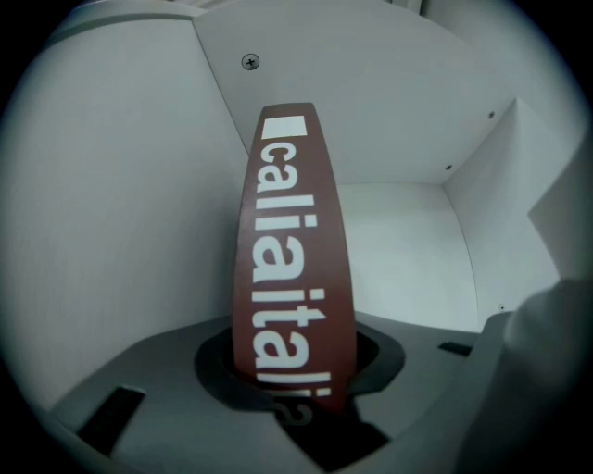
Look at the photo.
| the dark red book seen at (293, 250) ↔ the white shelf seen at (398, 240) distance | 21.3 centimeters |
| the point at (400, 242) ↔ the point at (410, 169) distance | 12.6 centimeters |
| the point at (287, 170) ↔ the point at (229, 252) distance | 6.4 centimeters |
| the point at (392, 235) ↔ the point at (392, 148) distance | 13.0 centimeters |
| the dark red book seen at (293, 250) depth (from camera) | 5.9 centimeters |
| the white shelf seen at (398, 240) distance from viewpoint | 19.4 centimeters |
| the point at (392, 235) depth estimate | 19.7 centimeters |
